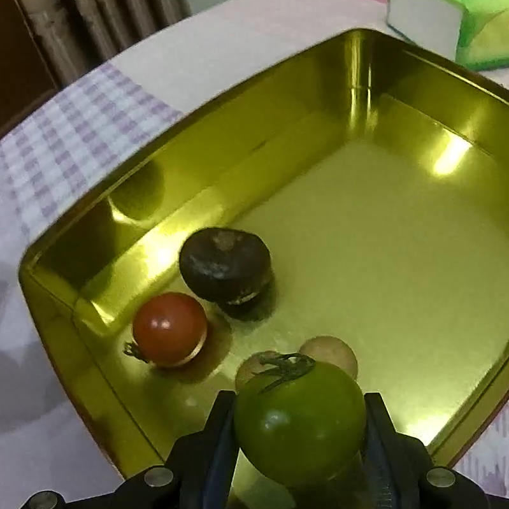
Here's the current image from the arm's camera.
Is the tomato near <301, 414> skinnier than 7 centimeters?
Answer: Yes.
If the robot picked up the tomato near <301, 414> and carried it over to the green tissue box near <481, 20>, would it move up or down in the image?
Answer: up
Which way must the tomato near <301, 414> move to reach the green tissue box near <481, 20>, left or right?
Answer: right
Which way, closer to the camera or farther from it, must the green tissue box near <481, 20> be carried to arrive at the tomato near <301, 414>?
Answer: closer
